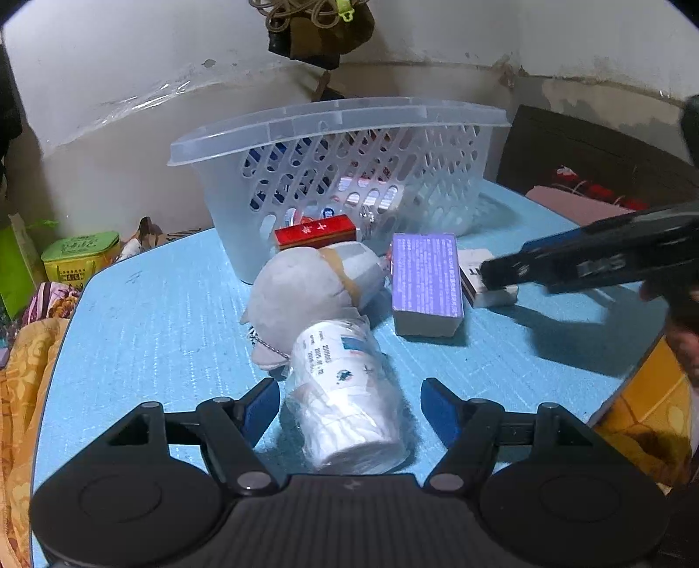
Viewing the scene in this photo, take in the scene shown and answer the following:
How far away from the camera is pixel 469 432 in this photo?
8.0 cm

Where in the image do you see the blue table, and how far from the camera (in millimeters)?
(144, 315), 244 millimeters

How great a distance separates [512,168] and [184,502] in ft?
4.574

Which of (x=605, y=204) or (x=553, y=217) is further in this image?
(x=605, y=204)

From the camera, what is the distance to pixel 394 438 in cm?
11.4

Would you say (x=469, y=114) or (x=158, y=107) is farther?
(x=158, y=107)

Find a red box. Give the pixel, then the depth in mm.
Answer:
(315,230), 217 mm

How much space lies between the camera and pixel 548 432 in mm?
73

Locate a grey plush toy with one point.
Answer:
(305,284)

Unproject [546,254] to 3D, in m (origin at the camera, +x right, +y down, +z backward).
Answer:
(0.100, -0.028, -0.141)

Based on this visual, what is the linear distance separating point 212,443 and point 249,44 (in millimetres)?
1044

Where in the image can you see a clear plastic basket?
(349,144)

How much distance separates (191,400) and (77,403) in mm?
105

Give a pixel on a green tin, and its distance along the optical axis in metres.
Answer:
[81,256], 0.697 metres

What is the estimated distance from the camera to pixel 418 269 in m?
0.174

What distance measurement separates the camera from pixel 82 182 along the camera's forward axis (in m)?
0.701

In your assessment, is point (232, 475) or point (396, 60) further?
point (396, 60)

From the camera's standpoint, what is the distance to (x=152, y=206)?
0.851 metres

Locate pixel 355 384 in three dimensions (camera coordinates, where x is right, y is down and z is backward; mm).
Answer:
(2, 29, -126)

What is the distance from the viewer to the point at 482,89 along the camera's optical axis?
3.190 feet

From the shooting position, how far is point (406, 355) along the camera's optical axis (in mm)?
187

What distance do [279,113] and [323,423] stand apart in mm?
335

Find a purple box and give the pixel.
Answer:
(426, 275)
